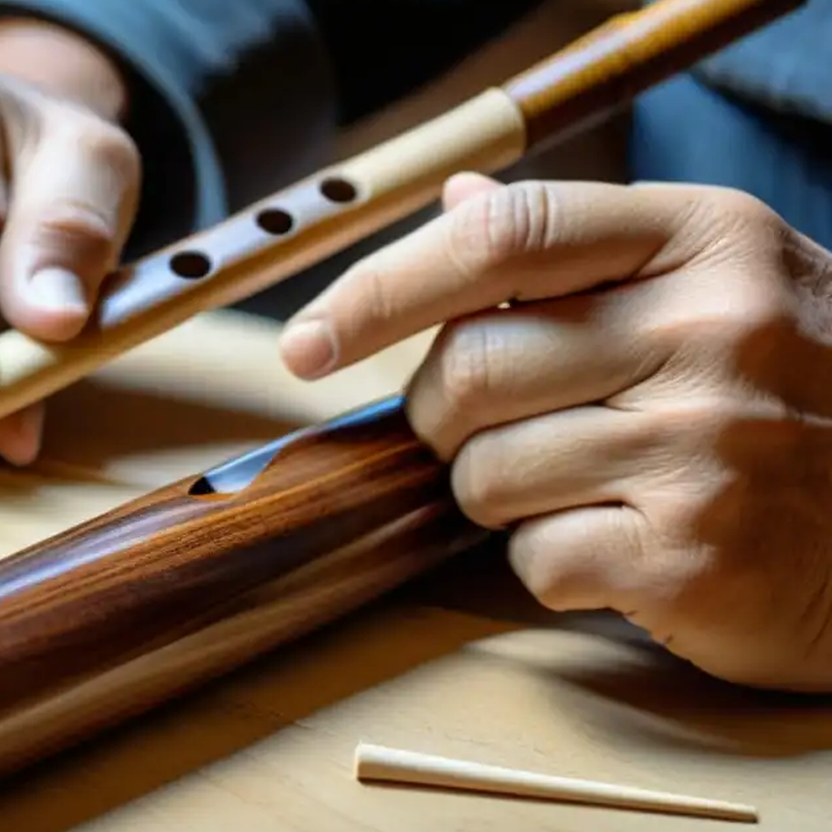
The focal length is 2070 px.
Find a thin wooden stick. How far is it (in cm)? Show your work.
Location: (530, 785)
Endpoints: (354, 760), (757, 814)
Size in the image = √((757 − 354)² + (814 − 760)²) = 407 px
Actual size ≈ 7.3 cm
Depth = focal length × actual size ÷ size in the image = 2070 × 7.3 ÷ 407 = 37.1 cm
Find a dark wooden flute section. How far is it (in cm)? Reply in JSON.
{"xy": [658, 41], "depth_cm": 44.7}
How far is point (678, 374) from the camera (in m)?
0.387
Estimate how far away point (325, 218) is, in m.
0.444
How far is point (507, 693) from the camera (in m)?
0.393
